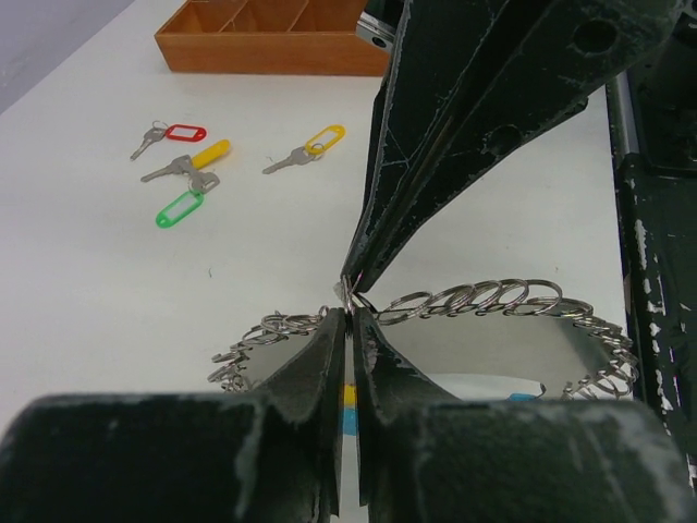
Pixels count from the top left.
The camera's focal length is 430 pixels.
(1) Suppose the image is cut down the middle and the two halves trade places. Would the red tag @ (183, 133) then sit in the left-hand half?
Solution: no
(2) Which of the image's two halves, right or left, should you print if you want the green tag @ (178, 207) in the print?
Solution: left
